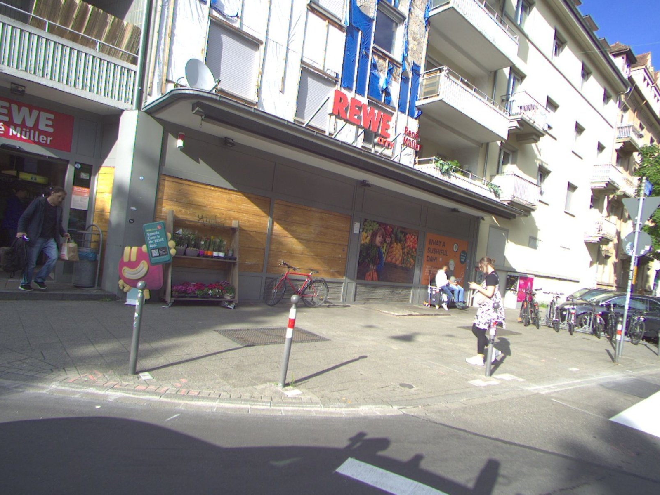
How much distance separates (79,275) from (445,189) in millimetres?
9047

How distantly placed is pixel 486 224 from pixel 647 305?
6283 millimetres

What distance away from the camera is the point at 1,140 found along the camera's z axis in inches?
289

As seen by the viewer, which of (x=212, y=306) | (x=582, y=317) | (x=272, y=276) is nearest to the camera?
(x=212, y=306)

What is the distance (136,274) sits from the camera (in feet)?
25.2

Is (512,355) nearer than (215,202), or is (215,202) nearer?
(512,355)

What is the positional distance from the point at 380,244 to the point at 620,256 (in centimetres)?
2659

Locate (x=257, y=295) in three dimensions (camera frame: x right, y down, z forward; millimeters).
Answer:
(-1718, 1096, 9671)

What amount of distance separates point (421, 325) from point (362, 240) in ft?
10.6

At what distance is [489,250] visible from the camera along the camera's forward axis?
1697 cm

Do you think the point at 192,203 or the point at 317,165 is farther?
the point at 317,165

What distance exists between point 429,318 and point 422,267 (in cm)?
308

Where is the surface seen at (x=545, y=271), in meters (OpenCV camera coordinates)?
(11.17, 1.18, 20.91)

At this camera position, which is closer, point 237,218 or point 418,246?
point 237,218

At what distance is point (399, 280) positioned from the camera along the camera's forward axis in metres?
13.1

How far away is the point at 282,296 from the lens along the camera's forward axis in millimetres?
9311

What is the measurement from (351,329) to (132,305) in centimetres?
407

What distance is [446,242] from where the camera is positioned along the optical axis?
578 inches

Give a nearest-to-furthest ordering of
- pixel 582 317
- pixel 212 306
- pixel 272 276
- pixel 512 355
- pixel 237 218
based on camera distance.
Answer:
pixel 512 355
pixel 212 306
pixel 237 218
pixel 272 276
pixel 582 317

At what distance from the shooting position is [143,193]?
7.87 m

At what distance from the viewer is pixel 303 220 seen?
411 inches

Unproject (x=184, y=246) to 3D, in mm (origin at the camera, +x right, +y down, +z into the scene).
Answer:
(-2922, -22, 8232)

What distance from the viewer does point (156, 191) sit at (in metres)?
8.01
